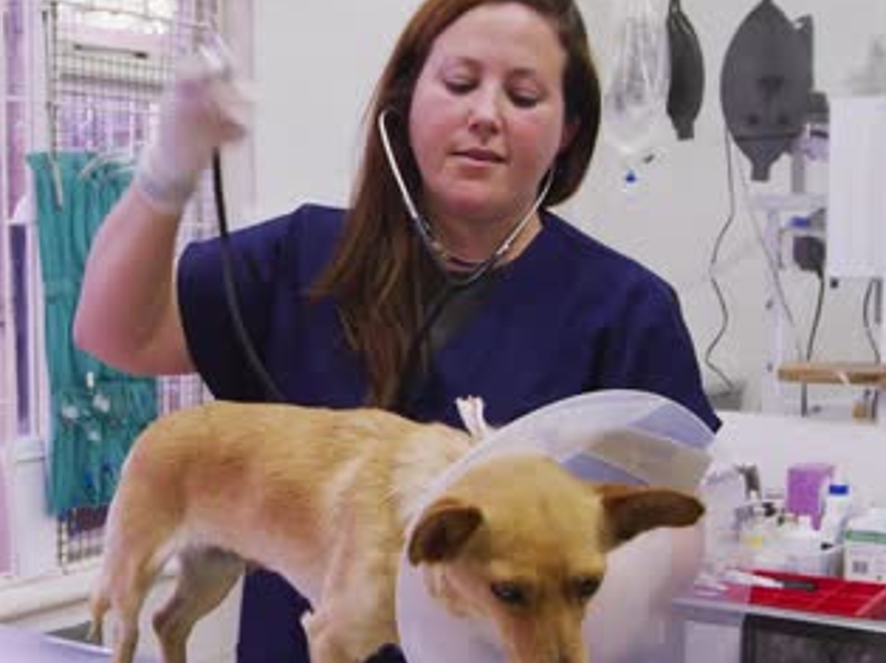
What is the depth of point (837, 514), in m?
2.51
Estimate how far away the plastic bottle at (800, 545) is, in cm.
237.1
